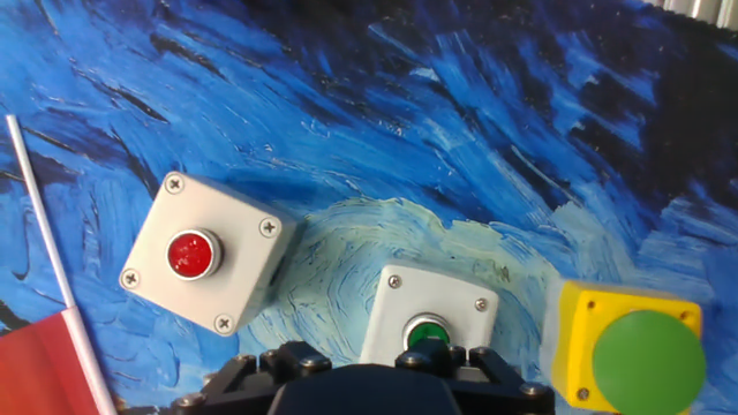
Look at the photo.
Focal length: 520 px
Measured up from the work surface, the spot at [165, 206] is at 8.1 cm.
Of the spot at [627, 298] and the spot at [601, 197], the spot at [601, 197] is lower.
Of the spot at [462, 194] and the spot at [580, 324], the spot at [462, 194] is lower.
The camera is 37.6 cm above the work surface.
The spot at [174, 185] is 8.1 cm above the work surface.
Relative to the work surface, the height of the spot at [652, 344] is 8.4 cm.
